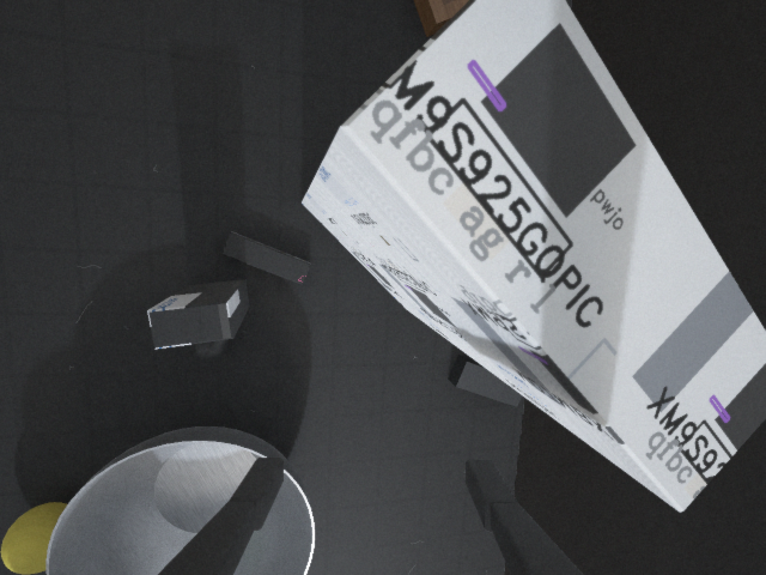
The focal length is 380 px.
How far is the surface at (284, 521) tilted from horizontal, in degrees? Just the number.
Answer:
52
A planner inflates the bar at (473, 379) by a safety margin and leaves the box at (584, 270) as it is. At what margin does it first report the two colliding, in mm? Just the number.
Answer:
63
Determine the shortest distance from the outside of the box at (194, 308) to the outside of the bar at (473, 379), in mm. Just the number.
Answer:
173
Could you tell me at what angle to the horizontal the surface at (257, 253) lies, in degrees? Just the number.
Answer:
0
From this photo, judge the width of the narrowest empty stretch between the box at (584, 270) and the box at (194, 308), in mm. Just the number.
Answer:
67
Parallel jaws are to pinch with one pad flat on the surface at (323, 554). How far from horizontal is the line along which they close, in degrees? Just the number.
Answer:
90
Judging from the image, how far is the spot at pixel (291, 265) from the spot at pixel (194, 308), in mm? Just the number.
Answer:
87
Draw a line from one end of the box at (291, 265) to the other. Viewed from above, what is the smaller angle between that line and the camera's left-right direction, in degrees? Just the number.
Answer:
24
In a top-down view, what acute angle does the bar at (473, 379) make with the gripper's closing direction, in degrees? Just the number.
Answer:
22
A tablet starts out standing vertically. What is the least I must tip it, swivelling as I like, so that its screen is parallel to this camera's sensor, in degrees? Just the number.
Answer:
74
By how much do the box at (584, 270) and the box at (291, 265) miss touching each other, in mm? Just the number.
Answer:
26
